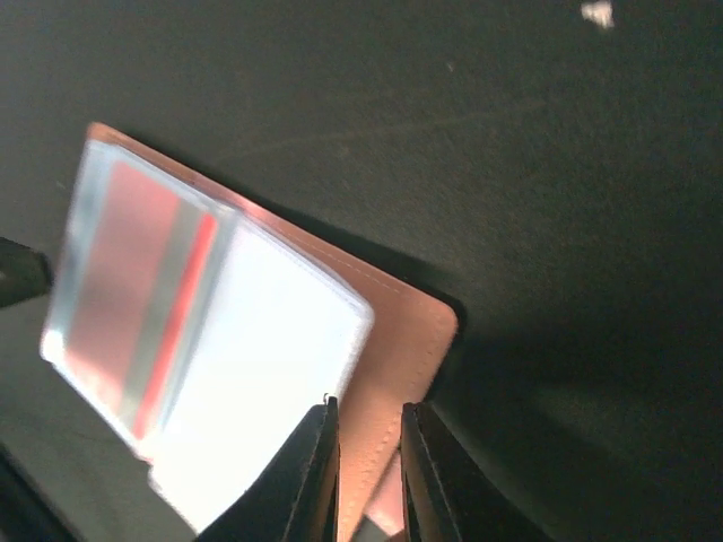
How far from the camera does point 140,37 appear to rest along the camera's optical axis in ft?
0.55

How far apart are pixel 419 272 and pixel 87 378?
0.14 meters

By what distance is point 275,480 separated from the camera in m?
0.06

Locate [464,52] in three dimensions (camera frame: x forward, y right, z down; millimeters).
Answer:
(108, 26, -54)

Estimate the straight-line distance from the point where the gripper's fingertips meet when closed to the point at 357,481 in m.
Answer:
0.03

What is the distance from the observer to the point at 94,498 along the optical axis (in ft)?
0.60

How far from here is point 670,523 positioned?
8.8 cm

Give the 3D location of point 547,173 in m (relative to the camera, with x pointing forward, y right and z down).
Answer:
(0.099, 0.043, -0.022)

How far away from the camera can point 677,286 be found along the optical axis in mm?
87

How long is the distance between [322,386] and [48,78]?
0.645 feet

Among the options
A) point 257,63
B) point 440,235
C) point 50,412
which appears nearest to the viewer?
point 440,235

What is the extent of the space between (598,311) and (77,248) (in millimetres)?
177

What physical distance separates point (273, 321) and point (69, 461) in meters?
0.14

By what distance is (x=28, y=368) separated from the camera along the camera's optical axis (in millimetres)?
210

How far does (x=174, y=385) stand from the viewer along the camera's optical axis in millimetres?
144

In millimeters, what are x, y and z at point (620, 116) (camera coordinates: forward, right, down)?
(92, 55, -33)

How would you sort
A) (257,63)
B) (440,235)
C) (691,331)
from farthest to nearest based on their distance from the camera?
(257,63)
(440,235)
(691,331)

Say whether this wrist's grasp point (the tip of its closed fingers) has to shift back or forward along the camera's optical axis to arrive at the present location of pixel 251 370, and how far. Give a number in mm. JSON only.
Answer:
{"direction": "forward", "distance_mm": 34}

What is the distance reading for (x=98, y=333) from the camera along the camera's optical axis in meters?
0.16

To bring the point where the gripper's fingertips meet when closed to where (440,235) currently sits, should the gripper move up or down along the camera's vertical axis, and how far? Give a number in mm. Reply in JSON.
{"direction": "up", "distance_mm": 43}

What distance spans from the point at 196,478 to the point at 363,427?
65 millimetres

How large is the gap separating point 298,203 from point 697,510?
0.384 ft

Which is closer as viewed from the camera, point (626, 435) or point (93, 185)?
point (626, 435)

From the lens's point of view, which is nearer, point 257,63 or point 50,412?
point 257,63

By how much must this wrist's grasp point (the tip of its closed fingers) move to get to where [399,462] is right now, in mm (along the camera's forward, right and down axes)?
(17, 8, 15)

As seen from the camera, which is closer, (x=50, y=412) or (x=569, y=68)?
(x=569, y=68)

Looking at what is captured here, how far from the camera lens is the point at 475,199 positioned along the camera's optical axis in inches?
4.19
